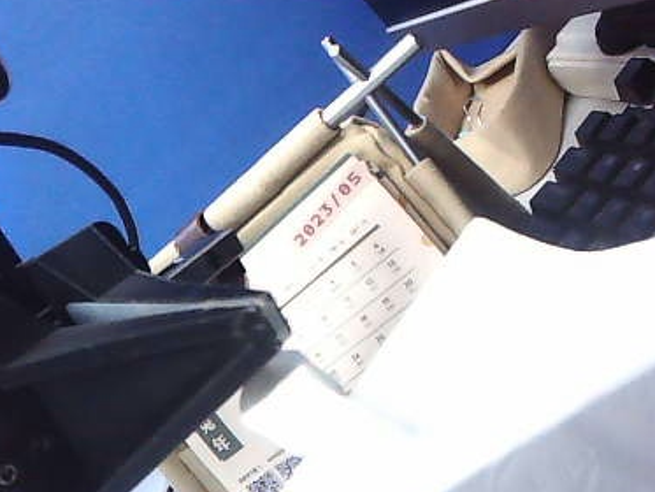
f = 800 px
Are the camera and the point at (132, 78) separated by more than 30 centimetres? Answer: Yes.
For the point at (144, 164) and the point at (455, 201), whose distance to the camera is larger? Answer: The point at (144, 164).
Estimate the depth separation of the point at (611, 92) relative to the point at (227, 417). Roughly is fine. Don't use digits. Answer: Seven centimetres.
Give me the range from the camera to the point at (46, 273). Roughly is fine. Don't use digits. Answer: Twenty centimetres.
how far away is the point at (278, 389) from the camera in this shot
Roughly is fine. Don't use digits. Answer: Sixteen centimetres.
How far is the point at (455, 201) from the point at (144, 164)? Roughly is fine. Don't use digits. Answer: Thirty centimetres.
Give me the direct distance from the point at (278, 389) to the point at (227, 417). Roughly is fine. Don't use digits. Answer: Twenty-two centimetres.
